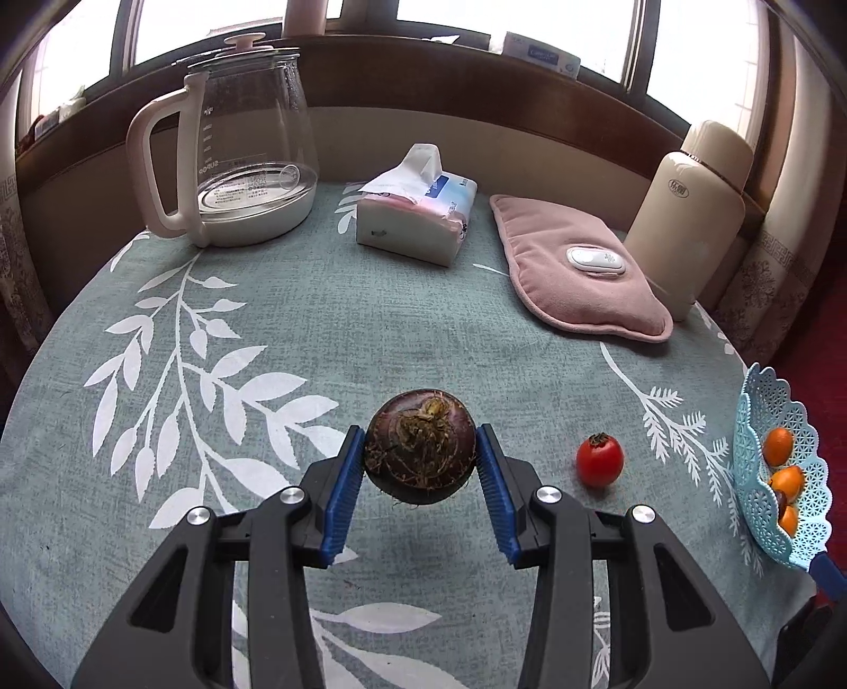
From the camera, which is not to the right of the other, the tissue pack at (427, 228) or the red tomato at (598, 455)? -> the tissue pack
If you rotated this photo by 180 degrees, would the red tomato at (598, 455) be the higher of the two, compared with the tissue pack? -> yes
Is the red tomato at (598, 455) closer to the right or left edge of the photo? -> right
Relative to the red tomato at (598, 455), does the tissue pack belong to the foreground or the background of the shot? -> the background
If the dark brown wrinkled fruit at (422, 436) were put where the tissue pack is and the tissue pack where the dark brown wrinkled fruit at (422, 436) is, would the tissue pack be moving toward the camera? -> yes
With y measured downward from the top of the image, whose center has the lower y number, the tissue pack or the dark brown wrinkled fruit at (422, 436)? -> the tissue pack
